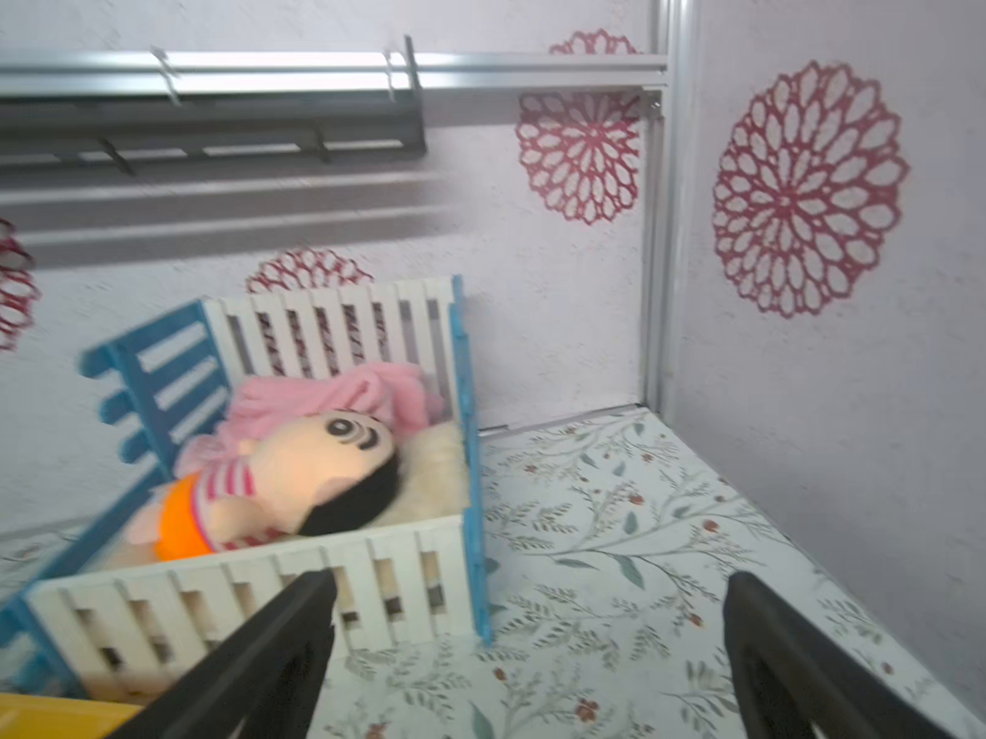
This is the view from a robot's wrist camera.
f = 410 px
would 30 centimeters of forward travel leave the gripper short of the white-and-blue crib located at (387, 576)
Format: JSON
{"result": false}
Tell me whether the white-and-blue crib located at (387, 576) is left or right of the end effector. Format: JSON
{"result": "left"}
